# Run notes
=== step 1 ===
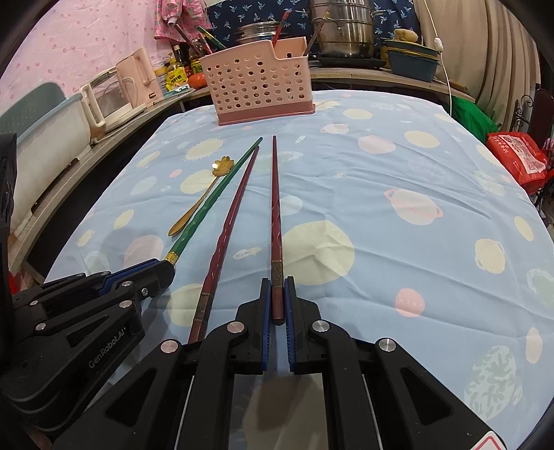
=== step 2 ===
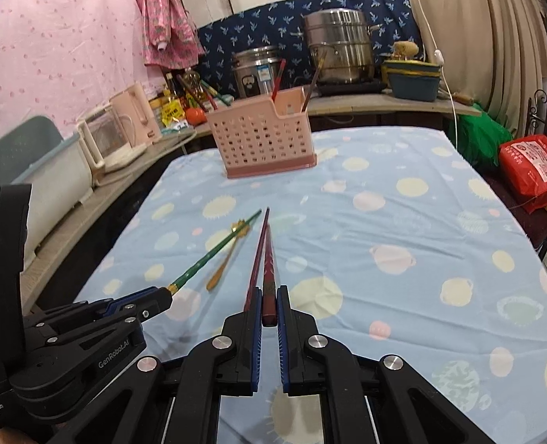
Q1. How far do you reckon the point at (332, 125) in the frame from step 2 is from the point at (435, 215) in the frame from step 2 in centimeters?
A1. roughly 63.6 centimeters

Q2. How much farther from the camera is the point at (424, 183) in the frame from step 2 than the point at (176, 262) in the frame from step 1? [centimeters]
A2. 17.1 centimeters

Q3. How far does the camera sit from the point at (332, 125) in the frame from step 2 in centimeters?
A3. roughly 80.5 centimeters

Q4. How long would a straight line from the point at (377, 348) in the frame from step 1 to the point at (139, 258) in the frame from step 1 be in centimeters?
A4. roughly 19.2 centimeters

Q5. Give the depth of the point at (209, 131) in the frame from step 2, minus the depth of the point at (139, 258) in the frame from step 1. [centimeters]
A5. 64.4 centimeters

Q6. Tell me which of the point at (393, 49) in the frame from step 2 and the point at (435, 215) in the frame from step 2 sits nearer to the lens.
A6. the point at (435, 215) in the frame from step 2

